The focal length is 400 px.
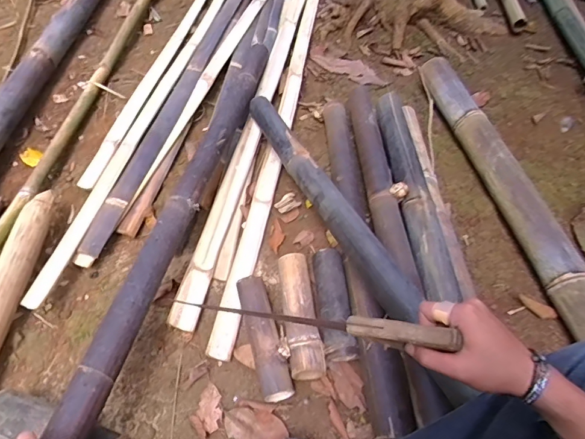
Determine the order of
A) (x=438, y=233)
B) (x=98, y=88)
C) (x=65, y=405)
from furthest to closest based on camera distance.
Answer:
(x=98, y=88), (x=438, y=233), (x=65, y=405)

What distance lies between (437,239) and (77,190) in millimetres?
834

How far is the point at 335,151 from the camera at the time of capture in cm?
112.0

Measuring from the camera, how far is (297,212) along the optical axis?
100.9cm

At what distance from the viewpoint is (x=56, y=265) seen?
784 mm

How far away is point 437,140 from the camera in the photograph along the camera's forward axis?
1162 millimetres

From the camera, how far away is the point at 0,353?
2.334 ft

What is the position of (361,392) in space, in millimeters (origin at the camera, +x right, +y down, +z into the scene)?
(128, 323, 761)

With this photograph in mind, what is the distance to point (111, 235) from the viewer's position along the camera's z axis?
0.86 metres

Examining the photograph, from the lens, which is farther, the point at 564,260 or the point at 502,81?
the point at 502,81

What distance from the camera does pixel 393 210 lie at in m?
0.90

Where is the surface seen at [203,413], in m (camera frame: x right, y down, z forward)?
(-0.162, 0.349, 0.711)

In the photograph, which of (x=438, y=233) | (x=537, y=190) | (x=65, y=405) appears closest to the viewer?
(x=65, y=405)

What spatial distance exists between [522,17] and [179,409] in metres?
1.77

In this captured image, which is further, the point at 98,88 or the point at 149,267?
the point at 98,88

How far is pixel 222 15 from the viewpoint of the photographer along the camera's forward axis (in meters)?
1.47

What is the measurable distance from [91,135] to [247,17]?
764 millimetres

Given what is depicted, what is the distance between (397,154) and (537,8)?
110.8 cm

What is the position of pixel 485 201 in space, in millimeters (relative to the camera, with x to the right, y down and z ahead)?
(481, -46, 1041)

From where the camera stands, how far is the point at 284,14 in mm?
1548

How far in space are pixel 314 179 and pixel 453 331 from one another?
545 mm

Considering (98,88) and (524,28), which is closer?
(98,88)

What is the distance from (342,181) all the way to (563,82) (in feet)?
2.69
